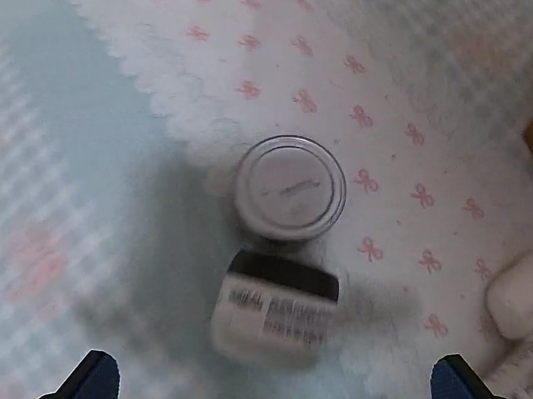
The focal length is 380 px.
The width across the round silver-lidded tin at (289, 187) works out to 5cm.
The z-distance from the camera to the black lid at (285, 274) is 16cm.
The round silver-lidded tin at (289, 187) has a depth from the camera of 17cm.
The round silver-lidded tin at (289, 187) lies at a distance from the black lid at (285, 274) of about 4cm.
